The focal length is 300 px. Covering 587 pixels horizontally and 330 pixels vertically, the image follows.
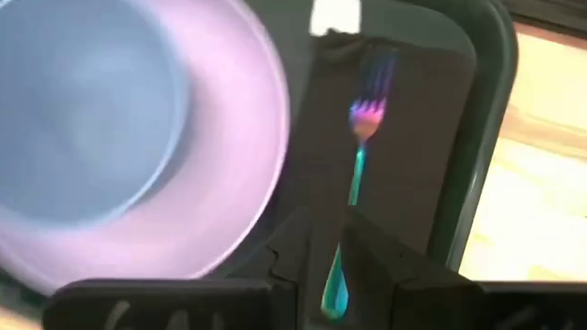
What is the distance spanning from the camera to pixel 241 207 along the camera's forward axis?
8.97 inches

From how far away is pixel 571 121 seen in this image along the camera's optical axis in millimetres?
231

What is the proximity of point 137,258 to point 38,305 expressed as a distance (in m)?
0.094

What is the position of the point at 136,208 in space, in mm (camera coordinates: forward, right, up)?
(241, -125, -34)

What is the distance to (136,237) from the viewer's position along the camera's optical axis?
23.5 cm

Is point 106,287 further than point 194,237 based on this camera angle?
No

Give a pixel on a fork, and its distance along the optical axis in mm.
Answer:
(355, 183), 236 mm

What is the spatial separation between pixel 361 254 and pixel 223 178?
0.175 m

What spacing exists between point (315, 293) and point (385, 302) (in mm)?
179

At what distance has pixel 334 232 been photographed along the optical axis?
0.233m

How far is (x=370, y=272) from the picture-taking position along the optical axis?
0.073 m

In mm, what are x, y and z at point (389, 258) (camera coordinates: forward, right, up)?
(68, 21, -21)

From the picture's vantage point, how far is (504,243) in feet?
0.747

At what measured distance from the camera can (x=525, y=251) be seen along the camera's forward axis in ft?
0.742

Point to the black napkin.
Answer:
[405,144]

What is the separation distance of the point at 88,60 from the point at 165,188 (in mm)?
113

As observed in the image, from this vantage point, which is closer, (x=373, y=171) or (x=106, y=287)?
(x=106, y=287)

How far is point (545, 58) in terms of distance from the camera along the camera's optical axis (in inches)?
9.25
